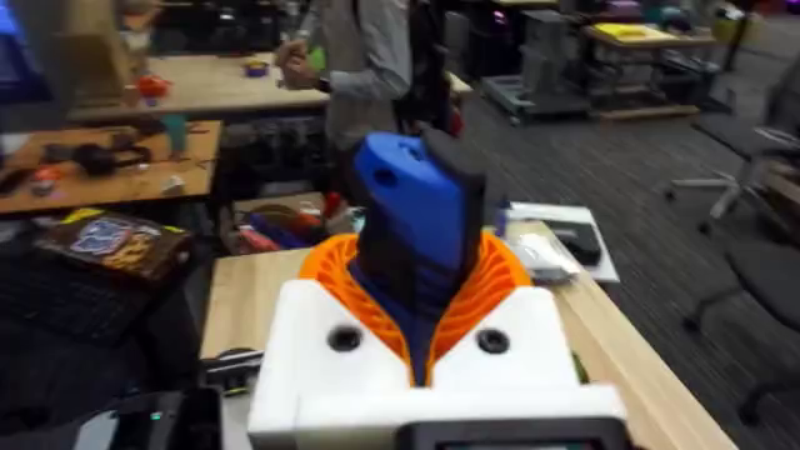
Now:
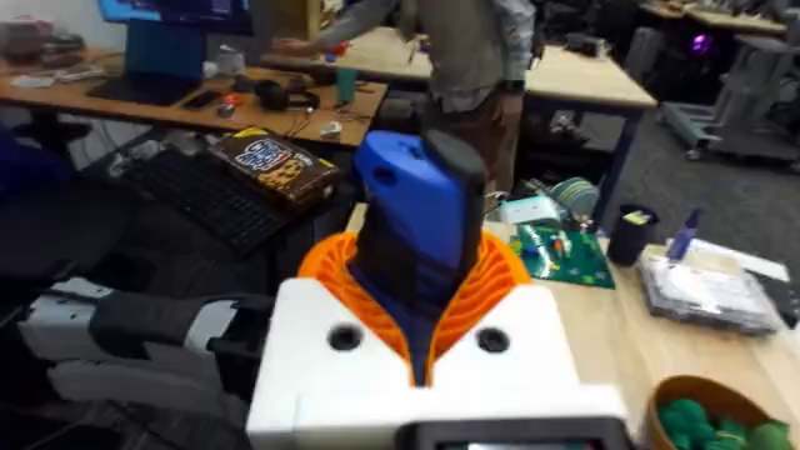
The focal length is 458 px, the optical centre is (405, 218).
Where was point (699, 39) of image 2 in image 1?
[496, 14]
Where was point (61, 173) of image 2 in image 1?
out of view
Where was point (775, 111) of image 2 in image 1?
[569, 69]
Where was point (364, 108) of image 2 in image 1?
[201, 151]
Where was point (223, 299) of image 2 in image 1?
[97, 414]
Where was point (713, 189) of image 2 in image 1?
[536, 147]
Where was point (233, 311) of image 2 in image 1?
[113, 422]
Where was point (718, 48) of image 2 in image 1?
[511, 22]
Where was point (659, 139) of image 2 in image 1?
[486, 111]
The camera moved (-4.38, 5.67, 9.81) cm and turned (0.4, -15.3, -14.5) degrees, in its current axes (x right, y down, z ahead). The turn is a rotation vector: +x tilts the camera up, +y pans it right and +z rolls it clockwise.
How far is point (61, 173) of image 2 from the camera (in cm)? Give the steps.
Match in image 1: out of view, so can't triangulate
Depth by eye ≈ 176.5 cm
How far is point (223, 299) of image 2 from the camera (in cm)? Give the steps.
Match in image 1: (97, 414)
Lens distortion: small
With the camera's turn undone = (97, 414) rotated by (-0.4, 15.3, 14.5) degrees = (217, 333)
Shift in y = 333 - 299 = 34 px
Pixels from centre = 333 - 218 = 115 px
Depth = (focal length · move down - pixels from centre · move ahead) / shift = (458 · 5.67 - 115 · 9.81) / 34 = (2596.86 - 1128.15) / 34 = 1468.71 / 34 = 43.2 cm
